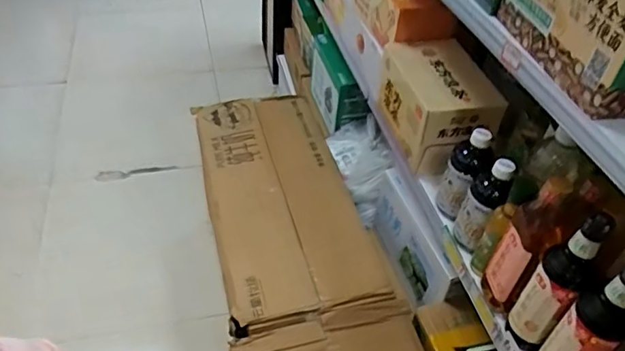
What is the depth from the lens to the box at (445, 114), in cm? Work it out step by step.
Opposite edges: (440, 40), (440, 174)
Actual size parallel to the image plane: about 26.2 cm
Size in pixels = 174 - 40 = 134 px
Focal length: about 530 px
Depth = focal length * actual size / size in pixels = 530 * 26.2 / 134 = 103.6 cm
